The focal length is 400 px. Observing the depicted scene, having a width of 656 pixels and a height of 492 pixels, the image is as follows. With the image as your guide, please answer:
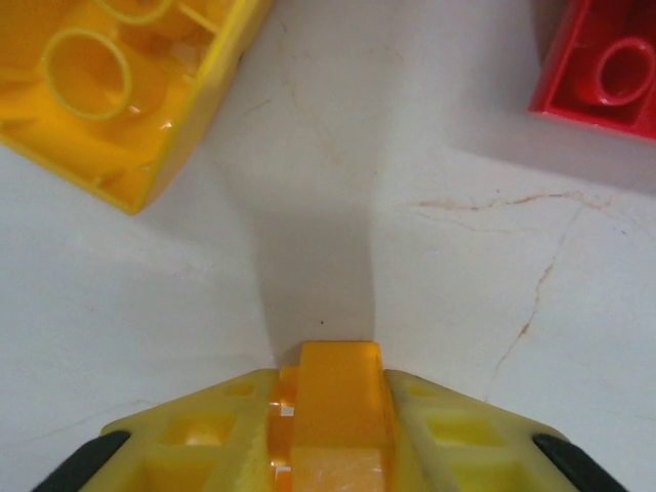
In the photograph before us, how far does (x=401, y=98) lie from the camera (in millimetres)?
81

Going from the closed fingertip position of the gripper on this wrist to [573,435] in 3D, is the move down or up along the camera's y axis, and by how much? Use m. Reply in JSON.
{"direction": "down", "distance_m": 0.020}

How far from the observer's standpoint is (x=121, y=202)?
64 mm

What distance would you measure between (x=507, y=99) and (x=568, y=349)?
0.066 meters

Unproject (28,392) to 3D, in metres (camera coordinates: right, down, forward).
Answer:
(-0.078, 0.038, 0.105)

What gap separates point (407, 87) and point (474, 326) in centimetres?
5.9

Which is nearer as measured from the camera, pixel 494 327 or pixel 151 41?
pixel 151 41

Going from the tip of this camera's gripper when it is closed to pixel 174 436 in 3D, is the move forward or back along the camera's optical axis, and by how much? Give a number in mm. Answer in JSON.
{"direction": "back", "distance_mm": 26}

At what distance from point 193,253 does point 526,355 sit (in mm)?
87

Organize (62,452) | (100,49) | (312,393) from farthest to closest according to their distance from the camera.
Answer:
1. (62,452)
2. (312,393)
3. (100,49)

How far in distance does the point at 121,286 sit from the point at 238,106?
0.166 feet

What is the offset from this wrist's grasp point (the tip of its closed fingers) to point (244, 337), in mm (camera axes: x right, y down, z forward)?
(-22, -11, 6)

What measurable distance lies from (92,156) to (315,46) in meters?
0.045

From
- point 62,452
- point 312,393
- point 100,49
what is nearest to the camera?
point 100,49

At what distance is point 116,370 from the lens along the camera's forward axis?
10.3 cm

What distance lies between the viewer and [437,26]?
7.7cm

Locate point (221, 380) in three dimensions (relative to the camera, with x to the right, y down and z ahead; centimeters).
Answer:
(-2.7, 3.5, 10.5)

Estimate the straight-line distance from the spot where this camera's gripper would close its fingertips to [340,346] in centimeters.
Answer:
1.0

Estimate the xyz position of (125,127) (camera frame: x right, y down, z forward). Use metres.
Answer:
(-0.035, -0.021, 0.071)

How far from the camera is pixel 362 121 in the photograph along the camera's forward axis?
8.3 centimetres

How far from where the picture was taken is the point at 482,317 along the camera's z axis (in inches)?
3.93

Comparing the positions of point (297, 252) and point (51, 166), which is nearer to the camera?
point (51, 166)

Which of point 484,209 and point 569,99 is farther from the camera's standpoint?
point 484,209

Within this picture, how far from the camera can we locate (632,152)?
0.086 m

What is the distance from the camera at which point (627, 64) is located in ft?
0.201

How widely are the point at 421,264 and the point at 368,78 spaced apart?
43 mm

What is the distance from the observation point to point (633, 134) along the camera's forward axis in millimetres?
67
